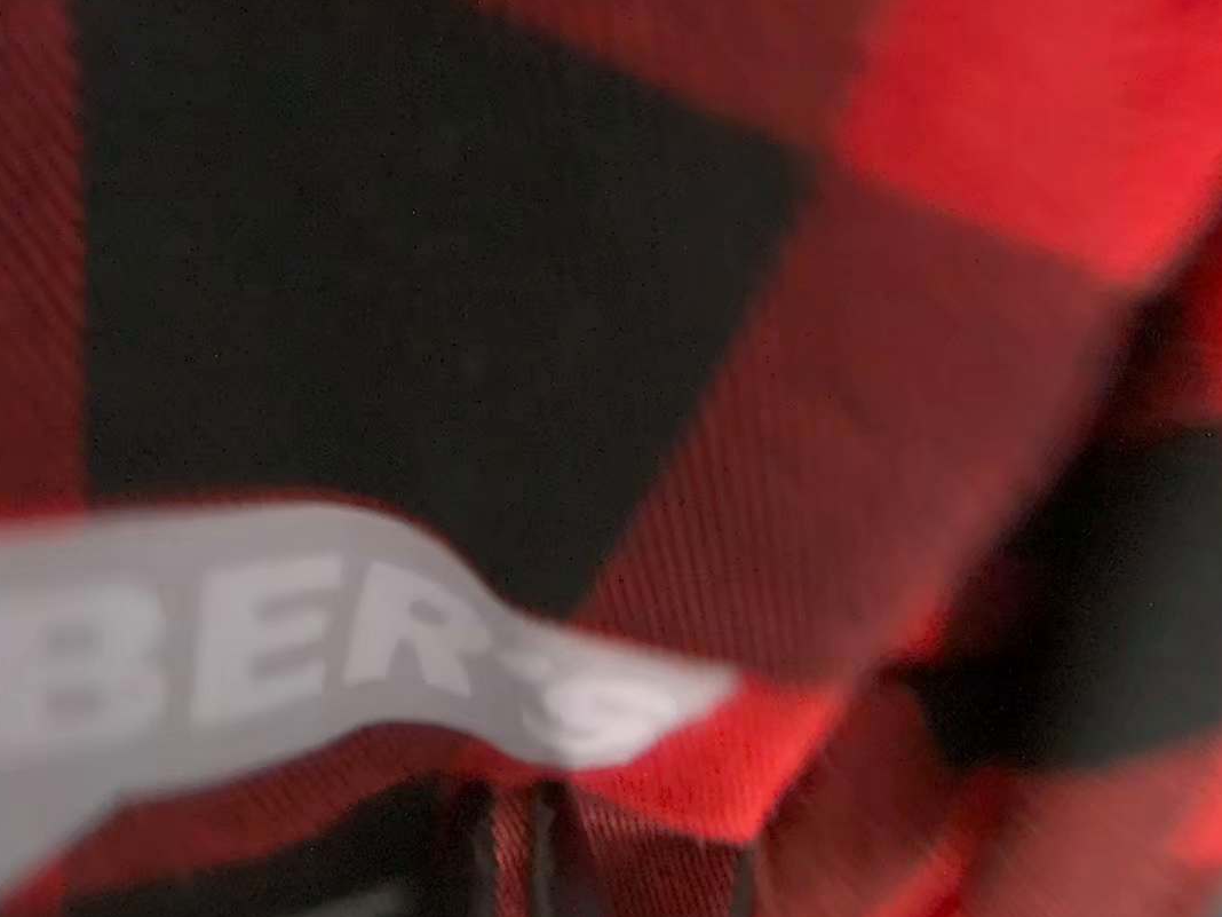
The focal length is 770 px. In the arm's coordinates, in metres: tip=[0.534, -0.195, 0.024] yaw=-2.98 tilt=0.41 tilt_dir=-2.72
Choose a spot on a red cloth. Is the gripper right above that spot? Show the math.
Red cloth: at (970, 97)
Where the gripper would land: (502, 844)
Offset right in the picture: about 0.033 m
Offset up in the picture: about 0.081 m
Picture right, in the arm's axes = (cos(yaw), sin(yaw)) = (cos(-2.98), sin(-2.98)) = (-0.987, -0.161)
Picture up, in the arm's axes = (-sin(yaw), cos(yaw)) = (0.161, -0.987)
Move = offset right * picture right + offset up * picture up = 0.033 * (-0.987, -0.161) + 0.081 * (0.161, -0.987) = (-0.020, -0.085) m
Target = tip + move = (0.534, -0.195) + (-0.020, -0.085) = (0.514, -0.280) m
Distance to move = sqrt((-0.020)^2 + (-0.085)^2) = 0.087 m
Lined up (within 0.02 m)? 0.087 >= 0.02, so no
